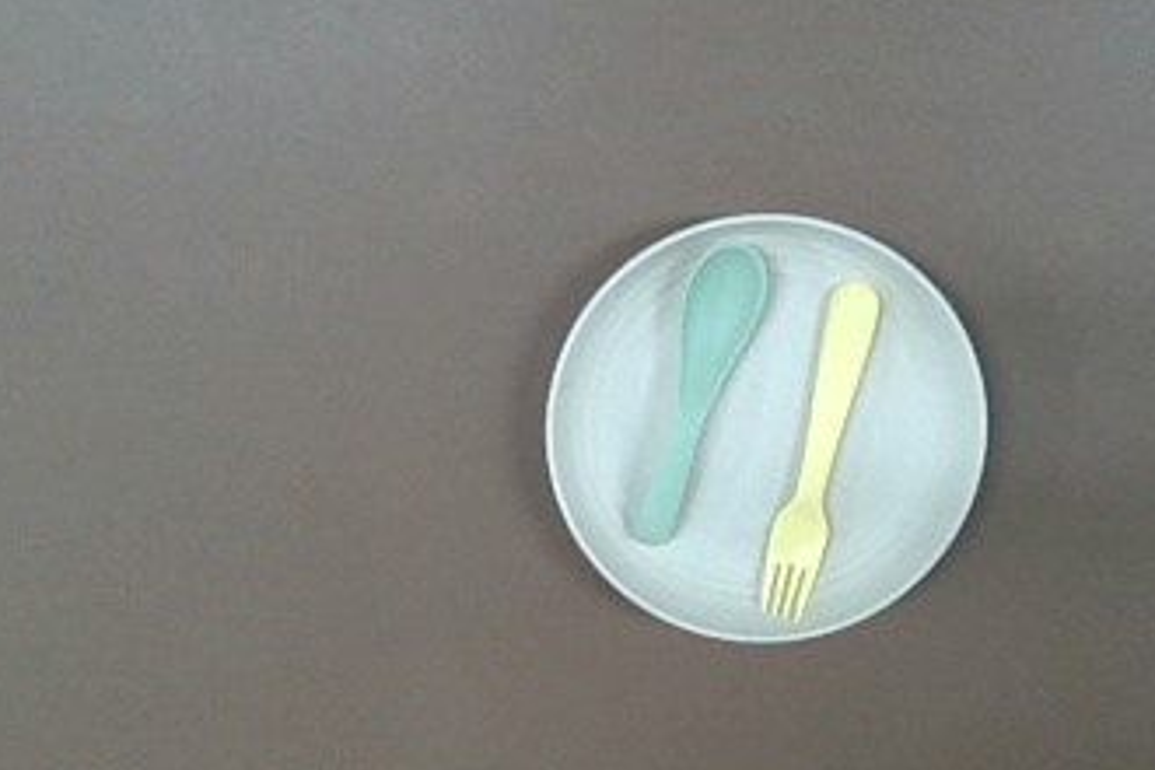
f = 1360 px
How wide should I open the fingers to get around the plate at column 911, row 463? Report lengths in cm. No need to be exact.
20
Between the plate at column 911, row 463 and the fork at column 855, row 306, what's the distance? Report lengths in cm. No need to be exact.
8
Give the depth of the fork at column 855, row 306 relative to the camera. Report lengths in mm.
619
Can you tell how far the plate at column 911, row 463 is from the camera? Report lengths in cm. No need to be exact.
63
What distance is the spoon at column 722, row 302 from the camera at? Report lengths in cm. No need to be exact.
62
